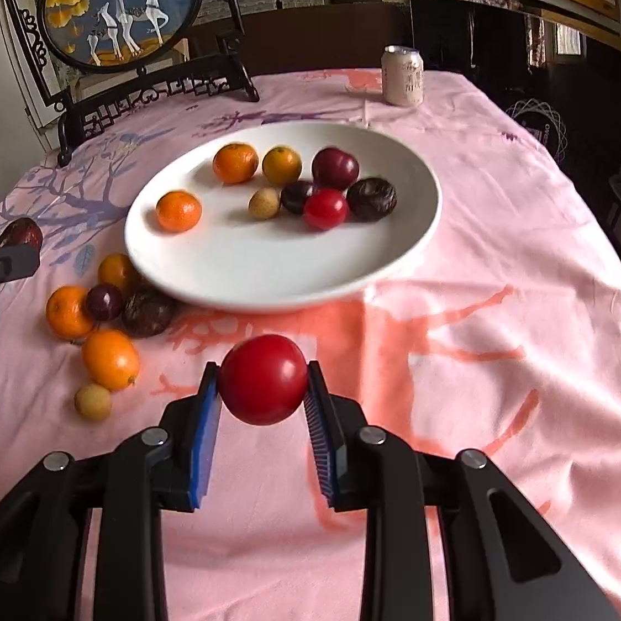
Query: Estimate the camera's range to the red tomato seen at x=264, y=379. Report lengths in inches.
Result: The red tomato seen at x=264, y=379 sits about 4.0in away.
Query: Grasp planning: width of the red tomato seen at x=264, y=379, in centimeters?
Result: Just about 3.0cm.
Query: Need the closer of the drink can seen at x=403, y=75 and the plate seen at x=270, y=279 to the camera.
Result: It looks like the plate is nearer.
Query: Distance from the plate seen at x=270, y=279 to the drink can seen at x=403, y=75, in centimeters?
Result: roughly 39.4cm
